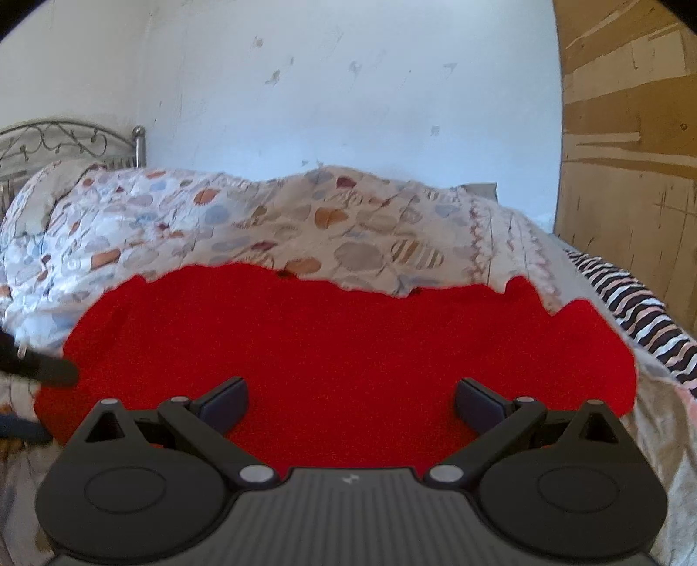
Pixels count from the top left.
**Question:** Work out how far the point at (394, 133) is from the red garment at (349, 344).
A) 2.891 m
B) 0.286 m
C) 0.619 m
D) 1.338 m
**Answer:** D) 1.338 m

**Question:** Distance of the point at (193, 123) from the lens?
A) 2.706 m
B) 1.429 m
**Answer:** B) 1.429 m

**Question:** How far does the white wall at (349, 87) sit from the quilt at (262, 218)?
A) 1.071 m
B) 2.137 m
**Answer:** A) 1.071 m

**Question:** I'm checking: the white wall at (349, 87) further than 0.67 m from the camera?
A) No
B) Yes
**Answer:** B) Yes

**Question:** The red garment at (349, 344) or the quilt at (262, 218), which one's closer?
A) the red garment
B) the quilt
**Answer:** A) the red garment

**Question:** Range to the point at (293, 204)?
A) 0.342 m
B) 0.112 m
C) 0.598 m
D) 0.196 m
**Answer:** C) 0.598 m

